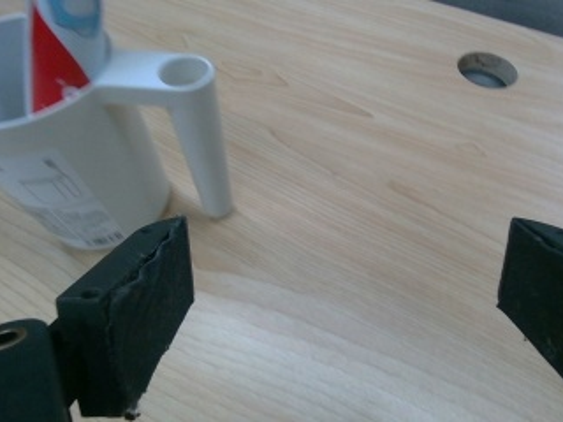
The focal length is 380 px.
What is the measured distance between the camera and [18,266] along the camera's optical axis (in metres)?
0.218

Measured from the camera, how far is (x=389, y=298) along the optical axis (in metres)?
0.198

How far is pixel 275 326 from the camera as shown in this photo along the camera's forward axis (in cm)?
19.3

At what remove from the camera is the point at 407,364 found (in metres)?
0.180

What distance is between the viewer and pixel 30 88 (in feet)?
0.501

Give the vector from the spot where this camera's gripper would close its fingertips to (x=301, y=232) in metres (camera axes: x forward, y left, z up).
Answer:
(0.112, 0.006, -0.006)

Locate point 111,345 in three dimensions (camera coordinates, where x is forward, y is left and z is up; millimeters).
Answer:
(65, 28, -22)

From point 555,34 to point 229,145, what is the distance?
168.1 cm

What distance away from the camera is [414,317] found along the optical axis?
0.192 meters

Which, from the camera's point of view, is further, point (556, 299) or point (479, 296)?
point (479, 296)

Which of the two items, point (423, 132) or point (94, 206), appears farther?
point (423, 132)

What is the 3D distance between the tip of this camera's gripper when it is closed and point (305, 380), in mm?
99

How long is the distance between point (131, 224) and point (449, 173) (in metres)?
0.197

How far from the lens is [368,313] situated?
19.4cm

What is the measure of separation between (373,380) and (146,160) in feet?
0.510

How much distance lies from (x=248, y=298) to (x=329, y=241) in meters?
0.055

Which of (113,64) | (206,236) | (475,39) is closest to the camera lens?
(113,64)

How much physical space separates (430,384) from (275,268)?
9.6cm

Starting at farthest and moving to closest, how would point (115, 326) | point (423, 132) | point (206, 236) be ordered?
point (423, 132)
point (206, 236)
point (115, 326)

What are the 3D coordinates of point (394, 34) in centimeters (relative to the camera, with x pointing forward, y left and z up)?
(33.7, -10.3, 16.0)

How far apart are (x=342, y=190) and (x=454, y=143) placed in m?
0.093

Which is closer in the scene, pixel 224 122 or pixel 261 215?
pixel 261 215

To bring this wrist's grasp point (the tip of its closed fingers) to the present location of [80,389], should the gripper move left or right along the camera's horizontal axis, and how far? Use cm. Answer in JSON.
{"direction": "left", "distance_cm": 5.1}

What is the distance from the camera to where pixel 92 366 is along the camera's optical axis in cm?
6.6

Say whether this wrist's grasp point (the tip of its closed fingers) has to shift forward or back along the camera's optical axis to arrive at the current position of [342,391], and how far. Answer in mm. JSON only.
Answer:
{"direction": "forward", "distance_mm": 64}

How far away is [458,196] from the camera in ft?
0.767

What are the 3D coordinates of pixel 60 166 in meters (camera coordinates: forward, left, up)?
(0.162, 0.089, 0.018)
